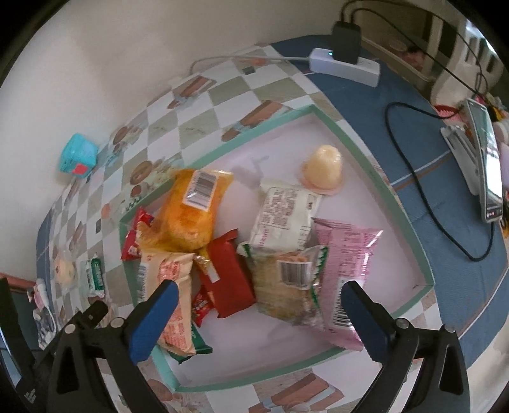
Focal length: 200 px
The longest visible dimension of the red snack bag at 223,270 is 7.0 cm.
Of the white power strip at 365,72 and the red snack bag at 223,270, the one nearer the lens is the red snack bag.
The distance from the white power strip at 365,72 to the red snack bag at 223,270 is 33.7 cm.
